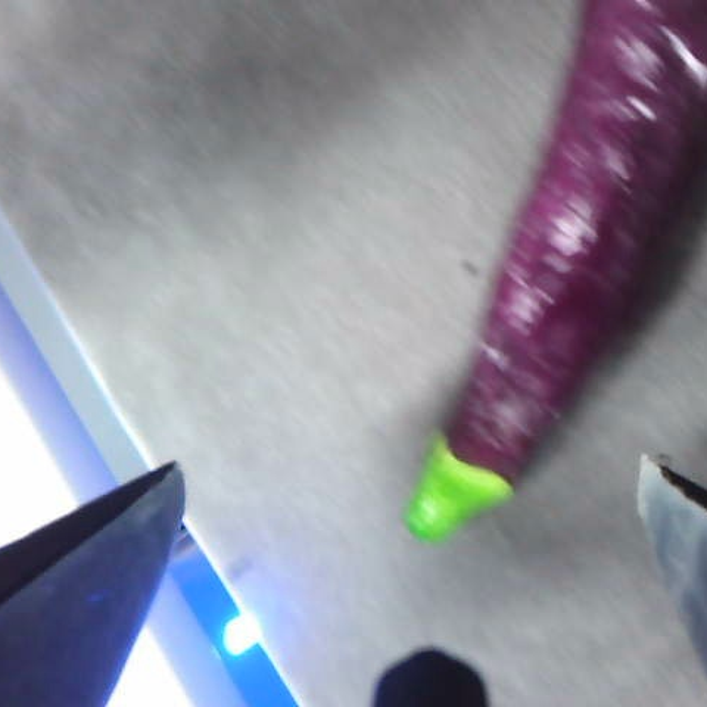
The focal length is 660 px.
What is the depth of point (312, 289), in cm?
19.4
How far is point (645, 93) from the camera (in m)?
0.14
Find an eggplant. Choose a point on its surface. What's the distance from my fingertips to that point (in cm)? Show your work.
Where the fingertips would meet: pixel (420, 478), depth ≈ 13.4 cm
Eggplant: pixel (660, 65), depth ≈ 13.6 cm
Forward = object depth - fingertip depth = 13.6 - 13.4 = 0.2 cm
Right of the fingertips ≈ 4.9 cm
Down from the fingertips ≈ -8.4 cm
Distance = sqrt(forward^2 + right^2 + down^2) = sqrt(0.2^2 + 4.9^2 + (-8.4)^2) = 9.7 cm
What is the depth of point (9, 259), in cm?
22.2
